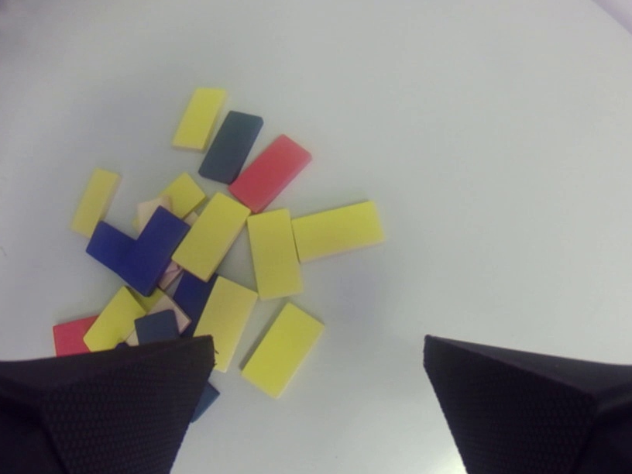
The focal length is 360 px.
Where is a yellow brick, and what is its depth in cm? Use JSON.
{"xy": [280, 348], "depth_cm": 15.9}
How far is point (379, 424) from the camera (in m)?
0.154
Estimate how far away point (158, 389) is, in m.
0.075
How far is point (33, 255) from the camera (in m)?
0.181
